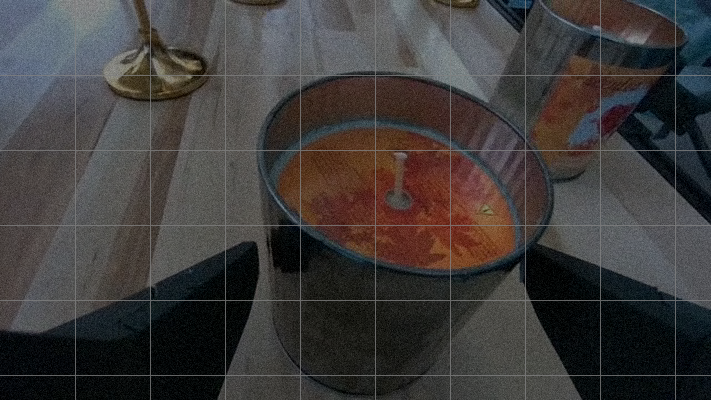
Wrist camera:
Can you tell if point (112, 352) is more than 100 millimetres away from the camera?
No
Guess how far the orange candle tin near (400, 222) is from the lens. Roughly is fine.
About 101 millimetres
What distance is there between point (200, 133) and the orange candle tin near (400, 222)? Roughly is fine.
About 171 millimetres
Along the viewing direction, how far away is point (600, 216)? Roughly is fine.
About 218 millimetres
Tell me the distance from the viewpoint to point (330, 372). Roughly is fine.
About 122 millimetres
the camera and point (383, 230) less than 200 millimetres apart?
Yes
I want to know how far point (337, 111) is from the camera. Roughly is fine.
About 117 millimetres
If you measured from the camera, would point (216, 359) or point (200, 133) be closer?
Point (216, 359)
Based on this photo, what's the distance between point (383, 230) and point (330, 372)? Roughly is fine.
About 57 millimetres
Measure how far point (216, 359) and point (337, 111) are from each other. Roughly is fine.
About 79 millimetres
